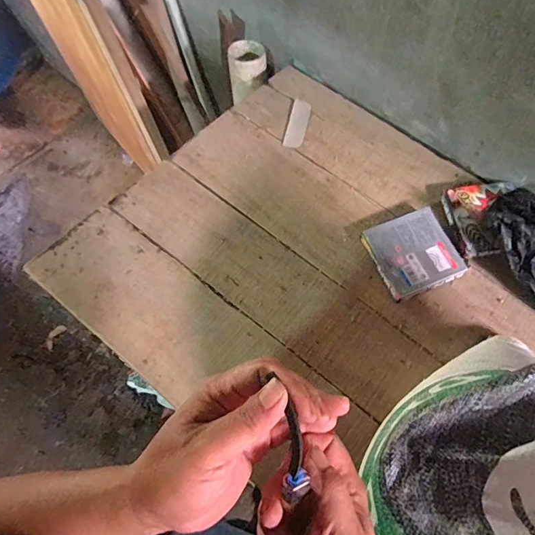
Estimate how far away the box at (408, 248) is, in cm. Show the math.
Edges: (396, 217), (434, 288)
Actual span ≈ 13.9 cm
Span in pixels = √((434 − 396)² + (288 − 217)²) = 81 px
Focal length ≈ 420 px
Depth = focal length × actual span ÷ span in pixels = 420 × 13.9 ÷ 81 = 72.1 cm
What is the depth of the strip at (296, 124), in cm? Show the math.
Edges: (303, 100), (290, 148)
Actual span ≈ 10.4 cm
Span in pixels = √((303 − 290)² + (148 − 100)²) = 50 px
Depth = focal length × actual span ÷ span in pixels = 420 × 10.4 ÷ 50 = 87.4 cm
